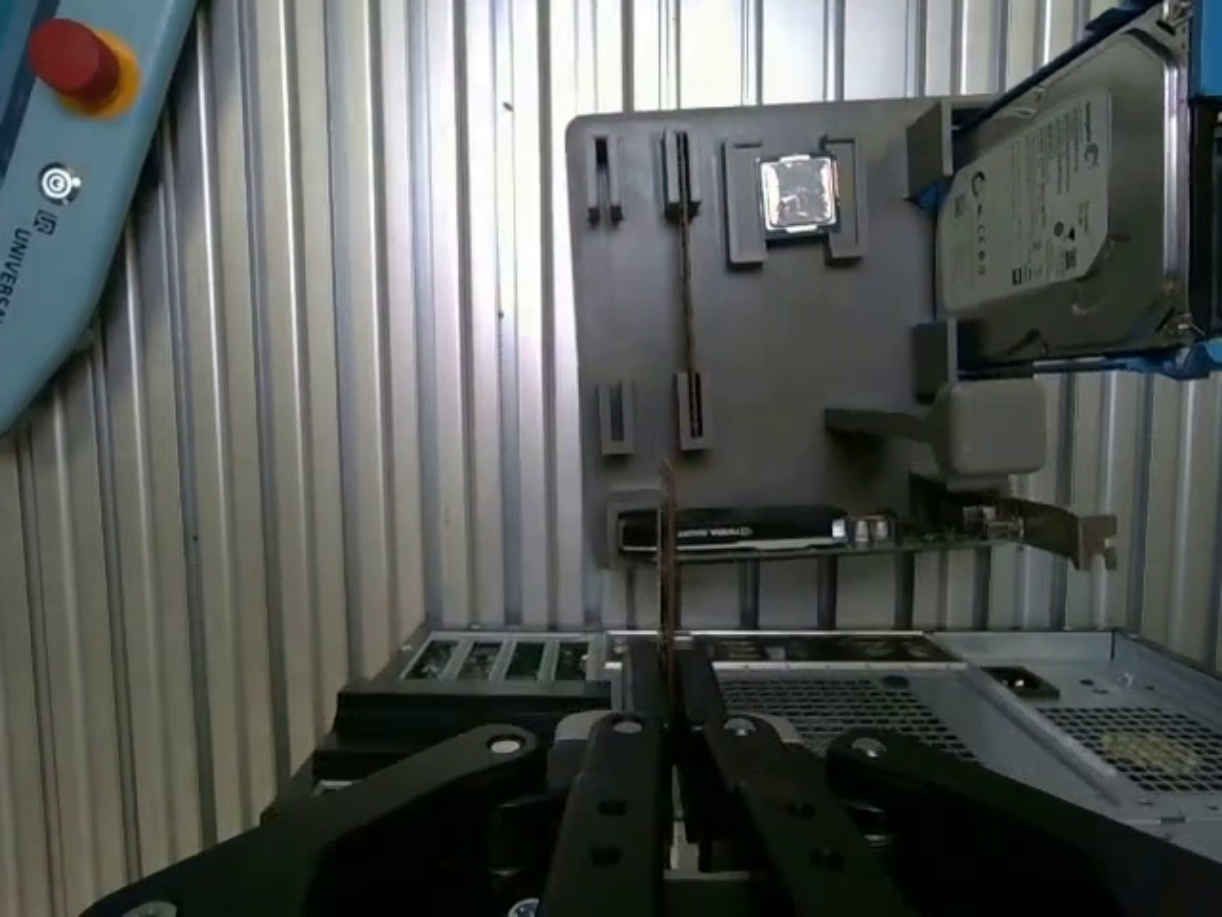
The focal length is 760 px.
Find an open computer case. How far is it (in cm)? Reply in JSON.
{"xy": [919, 686], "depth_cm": 30.7}
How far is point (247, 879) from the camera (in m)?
0.076
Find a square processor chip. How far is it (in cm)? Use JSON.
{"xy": [799, 191], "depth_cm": 34.4}
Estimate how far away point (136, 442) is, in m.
0.368
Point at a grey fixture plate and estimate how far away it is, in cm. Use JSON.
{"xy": [764, 365], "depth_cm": 36.2}
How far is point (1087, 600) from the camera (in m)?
0.380
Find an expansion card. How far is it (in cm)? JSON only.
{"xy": [898, 539], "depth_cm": 29.6}
